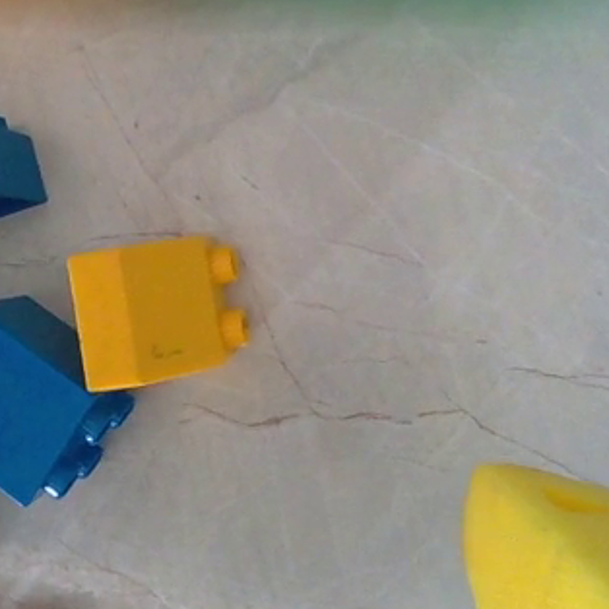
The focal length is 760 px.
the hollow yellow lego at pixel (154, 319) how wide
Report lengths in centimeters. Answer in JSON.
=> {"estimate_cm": 3.6}
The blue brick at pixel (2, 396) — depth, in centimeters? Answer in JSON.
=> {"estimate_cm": 17.7}
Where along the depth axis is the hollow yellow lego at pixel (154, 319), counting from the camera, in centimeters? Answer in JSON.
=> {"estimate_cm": 17.4}
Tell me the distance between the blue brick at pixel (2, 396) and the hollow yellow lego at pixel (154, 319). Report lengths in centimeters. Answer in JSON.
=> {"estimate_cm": 4.0}
